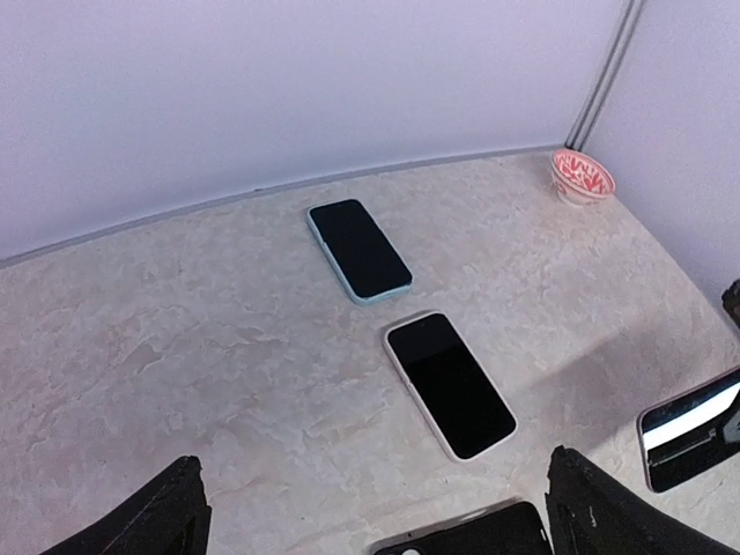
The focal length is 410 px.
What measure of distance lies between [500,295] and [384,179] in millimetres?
235

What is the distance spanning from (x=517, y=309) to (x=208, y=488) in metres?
0.37

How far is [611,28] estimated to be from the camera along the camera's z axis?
0.56m

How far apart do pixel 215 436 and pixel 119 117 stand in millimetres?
358

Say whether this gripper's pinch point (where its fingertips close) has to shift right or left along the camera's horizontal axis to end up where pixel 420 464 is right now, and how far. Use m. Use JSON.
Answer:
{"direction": "right", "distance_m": 0.041}

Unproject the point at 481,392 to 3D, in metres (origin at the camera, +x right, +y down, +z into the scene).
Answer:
(0.104, 0.108, 0.367)

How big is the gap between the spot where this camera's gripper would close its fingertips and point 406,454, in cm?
26.2

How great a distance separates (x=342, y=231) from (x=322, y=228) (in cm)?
2.5

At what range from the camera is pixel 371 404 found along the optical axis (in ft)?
1.19

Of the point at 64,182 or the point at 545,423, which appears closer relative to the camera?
the point at 545,423

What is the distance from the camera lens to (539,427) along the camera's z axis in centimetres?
36.1

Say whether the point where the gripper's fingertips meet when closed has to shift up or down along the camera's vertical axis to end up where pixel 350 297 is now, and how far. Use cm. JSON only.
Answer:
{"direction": "up", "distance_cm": 3.1}

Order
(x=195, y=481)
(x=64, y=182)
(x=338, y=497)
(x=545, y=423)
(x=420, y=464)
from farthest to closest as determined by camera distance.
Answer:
(x=64, y=182) → (x=545, y=423) → (x=420, y=464) → (x=338, y=497) → (x=195, y=481)

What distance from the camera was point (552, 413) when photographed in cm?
37.2

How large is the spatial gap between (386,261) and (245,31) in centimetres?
30.5

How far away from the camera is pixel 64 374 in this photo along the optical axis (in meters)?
0.33

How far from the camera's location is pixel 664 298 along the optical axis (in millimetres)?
501

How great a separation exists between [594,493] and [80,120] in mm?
520

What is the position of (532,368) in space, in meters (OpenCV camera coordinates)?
(0.171, 0.095, 0.405)

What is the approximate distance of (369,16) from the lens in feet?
1.38

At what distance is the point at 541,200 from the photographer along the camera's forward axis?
60.1 cm

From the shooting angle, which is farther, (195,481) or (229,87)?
(229,87)

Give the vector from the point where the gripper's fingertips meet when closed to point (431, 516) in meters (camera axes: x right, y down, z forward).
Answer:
(0.049, 0.148, 0.206)

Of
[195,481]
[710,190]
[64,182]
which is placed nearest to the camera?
[195,481]

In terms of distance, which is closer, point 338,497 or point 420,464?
point 338,497

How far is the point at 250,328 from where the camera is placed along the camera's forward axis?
15.53 inches

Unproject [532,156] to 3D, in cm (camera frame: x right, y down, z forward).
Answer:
(29.4, -22.2, 68.4)
